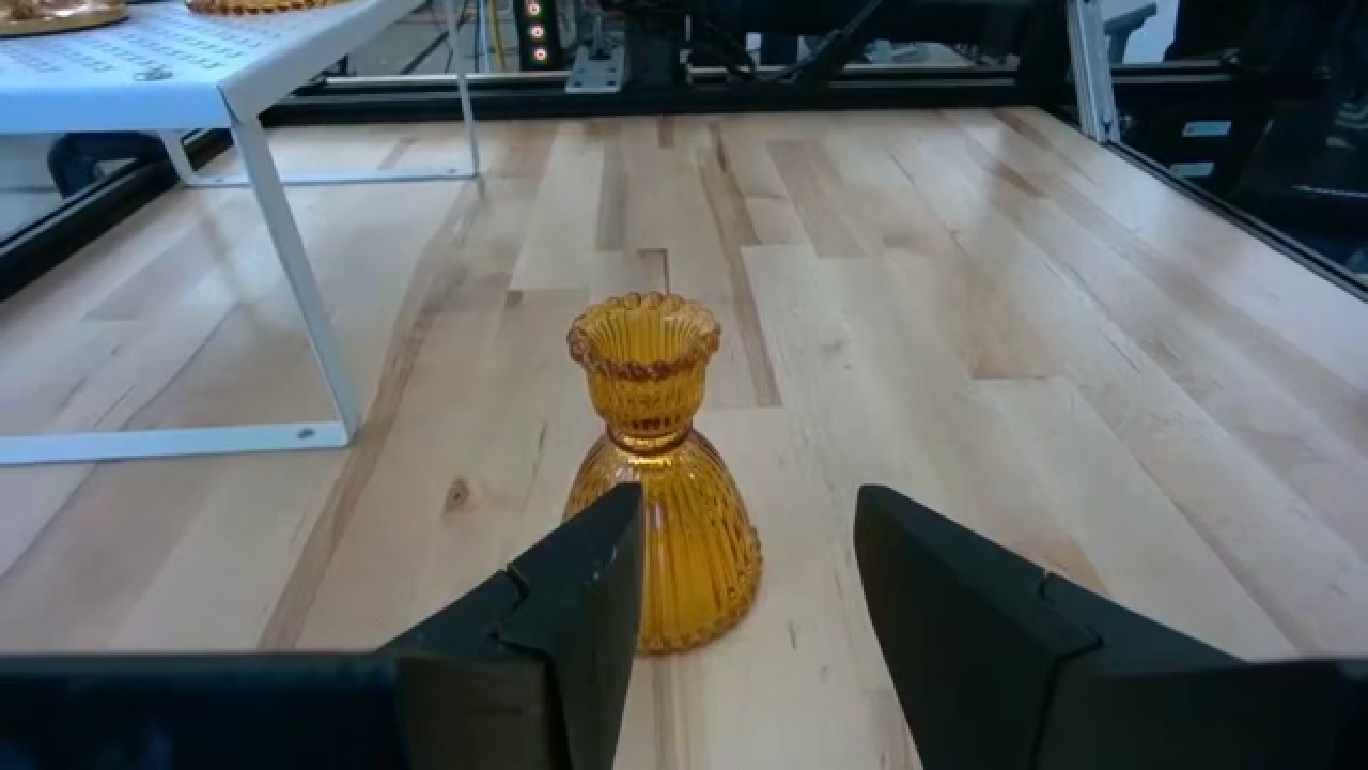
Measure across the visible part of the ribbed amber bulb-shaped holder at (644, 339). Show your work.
Physical size: about 10.2 cm
Edges: (620, 298), (684, 647)
Size in the image = sqrt((684 - 620)^2 + (647 - 298)^2) = 355 px
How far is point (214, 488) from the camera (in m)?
0.259
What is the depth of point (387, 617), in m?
0.212
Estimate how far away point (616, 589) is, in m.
0.083
